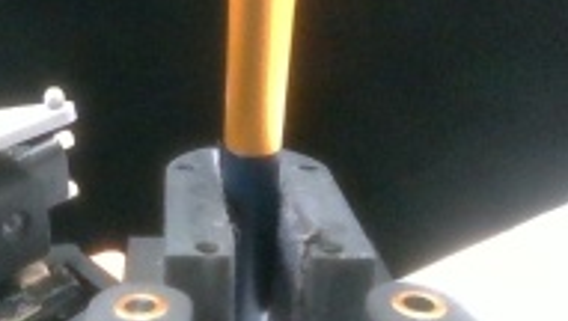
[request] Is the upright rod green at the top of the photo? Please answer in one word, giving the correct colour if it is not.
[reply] Orange.
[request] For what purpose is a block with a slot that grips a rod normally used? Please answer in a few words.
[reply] Holding an object in place.
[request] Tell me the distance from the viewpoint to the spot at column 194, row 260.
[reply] 0.07m.
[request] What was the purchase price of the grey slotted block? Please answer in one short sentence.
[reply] The price of the block cannot be determined from the photo.
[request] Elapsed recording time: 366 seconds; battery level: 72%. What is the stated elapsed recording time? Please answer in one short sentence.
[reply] The stated elapsed recording time is 366 seconds.
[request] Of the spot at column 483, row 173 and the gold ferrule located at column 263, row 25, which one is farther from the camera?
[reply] The spot at column 483, row 173.
